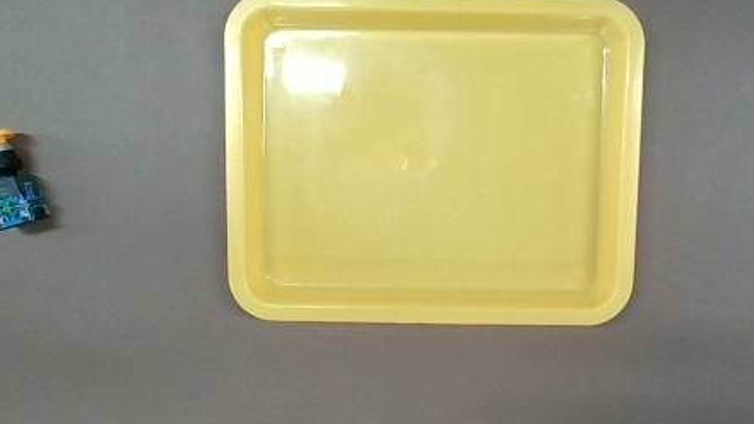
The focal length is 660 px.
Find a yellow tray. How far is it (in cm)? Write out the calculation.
Pixel: (431, 151)
Edges: (227, 155), (638, 161)
Size in pixels = √((638 − 227)² + (161 − 155)²) = 411 px
Physical size ≈ 33.3 cm
Distance from the camera = focal length × physical size / size in pixels = 660 × 33.3 / 411 = 53.5 cm
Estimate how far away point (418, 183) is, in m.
0.564
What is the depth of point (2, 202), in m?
0.538
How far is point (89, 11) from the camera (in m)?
0.548
